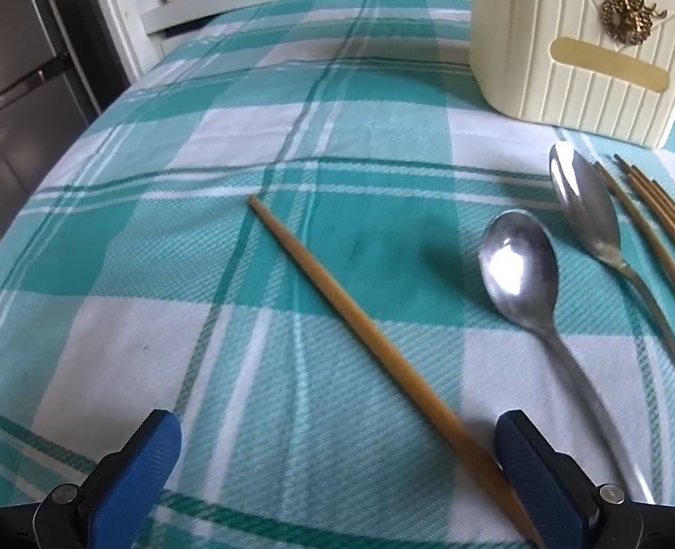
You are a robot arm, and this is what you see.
**Question:** Looking at this photo, is the cream utensil holder at pixel <582, 51> or the lone wooden chopstick at pixel <369, 343> farther from where the picture was taken?
1: the cream utensil holder
2: the lone wooden chopstick
**Answer:** 1

**Question:** Judging by depth only, is pixel <432, 283> nearer to the viewer than pixel <498, 208>?
1: Yes
2: No
**Answer:** 1

**Question:** So how much further back is pixel <321, 14> than pixel <647, 411>, then?
1: 35cm
2: 118cm
3: 64cm
**Answer:** 1

**Question:** How far would I have to move to get from the lone wooden chopstick at pixel <369, 343> to the cream utensil holder at pixel <582, 51> in a straight line?
1: 8cm
2: 13cm
3: 22cm
4: 36cm
**Answer:** 3

**Question:** How much deeper does pixel <84, 267> sit in the image than pixel <521, 263>?
1: 8cm
2: 3cm
3: 5cm
**Answer:** 3

**Question:** Find the distance between pixel <521, 263> and pixel <647, 411>.
1: 8cm
2: 14cm
3: 25cm
4: 45cm
**Answer:** 1

**Question:** From where this photo was taken, how far away is pixel <309, 366>?
1: 13cm
2: 6cm
**Answer:** 1

**Question:** Roughly how far is pixel <321, 14> from pixel <498, 208> in the actual scene?
1: 16cm
2: 27cm
3: 45cm
4: 76cm
**Answer:** 3

